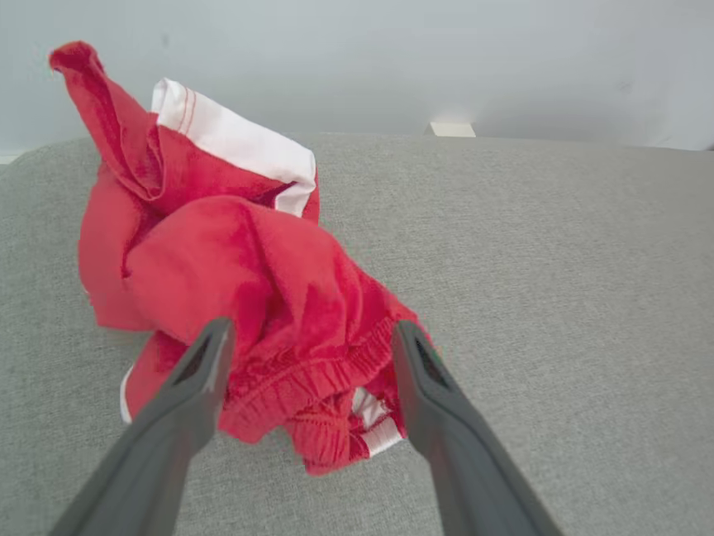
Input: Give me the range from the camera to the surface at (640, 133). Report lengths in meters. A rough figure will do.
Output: 0.73 m
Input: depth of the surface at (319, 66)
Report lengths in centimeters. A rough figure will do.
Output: 49 cm
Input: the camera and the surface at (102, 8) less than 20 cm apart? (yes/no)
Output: no
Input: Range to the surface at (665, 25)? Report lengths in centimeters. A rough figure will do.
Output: 53 cm
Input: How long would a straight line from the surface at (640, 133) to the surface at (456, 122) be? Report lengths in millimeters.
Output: 347 mm
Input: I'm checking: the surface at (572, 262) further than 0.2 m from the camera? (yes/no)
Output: yes
